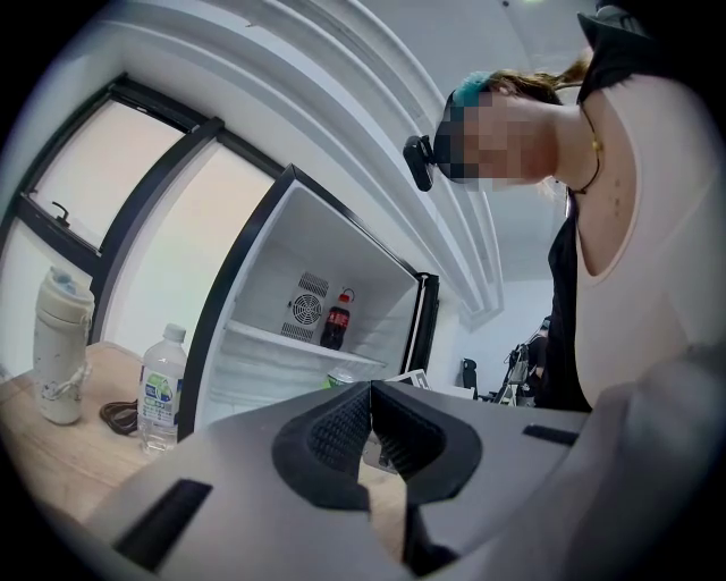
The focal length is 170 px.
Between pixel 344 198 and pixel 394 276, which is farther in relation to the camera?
pixel 344 198

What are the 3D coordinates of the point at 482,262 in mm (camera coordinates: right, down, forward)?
(1212, -300, 1547)

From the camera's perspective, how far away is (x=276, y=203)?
0.211 meters

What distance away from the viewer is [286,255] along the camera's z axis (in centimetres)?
41.9

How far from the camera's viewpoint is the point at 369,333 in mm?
493

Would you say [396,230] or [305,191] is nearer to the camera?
[305,191]

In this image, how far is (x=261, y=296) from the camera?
1.222 feet

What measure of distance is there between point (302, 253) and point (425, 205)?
41.91 inches

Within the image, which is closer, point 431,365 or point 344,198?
point 344,198

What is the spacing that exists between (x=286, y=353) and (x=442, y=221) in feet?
4.433

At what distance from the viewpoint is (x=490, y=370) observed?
2.033m

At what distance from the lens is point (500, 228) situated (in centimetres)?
229.2

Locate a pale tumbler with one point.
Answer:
(59, 346)

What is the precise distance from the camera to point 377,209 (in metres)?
0.990

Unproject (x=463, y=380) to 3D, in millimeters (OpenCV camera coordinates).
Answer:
(1377, 1248, 2043)

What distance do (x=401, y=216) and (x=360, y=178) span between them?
16.09 inches

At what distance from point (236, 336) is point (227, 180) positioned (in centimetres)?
86.8

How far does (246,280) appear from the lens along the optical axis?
0.348 metres

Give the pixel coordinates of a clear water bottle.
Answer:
[162,386]
